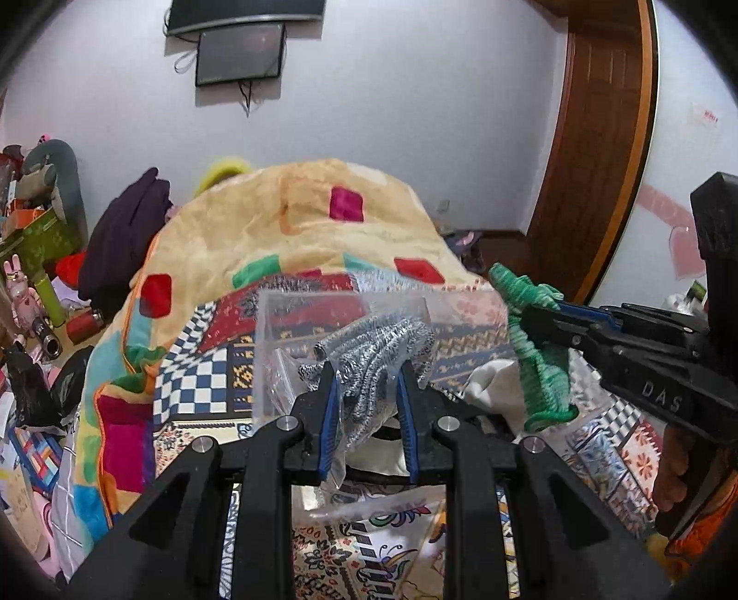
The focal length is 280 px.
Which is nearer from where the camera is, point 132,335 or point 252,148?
point 132,335

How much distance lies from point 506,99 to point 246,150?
163.5 centimetres

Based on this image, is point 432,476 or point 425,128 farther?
point 425,128

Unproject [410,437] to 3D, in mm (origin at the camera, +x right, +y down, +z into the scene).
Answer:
(12, 40, 75)

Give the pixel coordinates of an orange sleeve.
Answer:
(701, 531)

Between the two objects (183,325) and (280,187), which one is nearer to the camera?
(183,325)

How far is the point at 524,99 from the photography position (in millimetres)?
1397

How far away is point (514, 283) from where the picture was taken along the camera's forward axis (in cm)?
15.6

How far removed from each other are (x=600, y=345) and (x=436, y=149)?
1685mm

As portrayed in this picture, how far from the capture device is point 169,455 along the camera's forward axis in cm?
14.9

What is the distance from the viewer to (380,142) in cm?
136.4

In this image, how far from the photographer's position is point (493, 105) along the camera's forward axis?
1.382m

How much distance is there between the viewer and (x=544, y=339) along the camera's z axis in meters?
0.138

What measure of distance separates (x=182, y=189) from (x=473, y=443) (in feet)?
5.132

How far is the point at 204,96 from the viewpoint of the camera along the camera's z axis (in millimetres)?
898

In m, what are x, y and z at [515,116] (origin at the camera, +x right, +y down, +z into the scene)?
(1.007, -1.254, 1.468)

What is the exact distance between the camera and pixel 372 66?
1074 millimetres

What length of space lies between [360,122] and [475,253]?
3.173ft
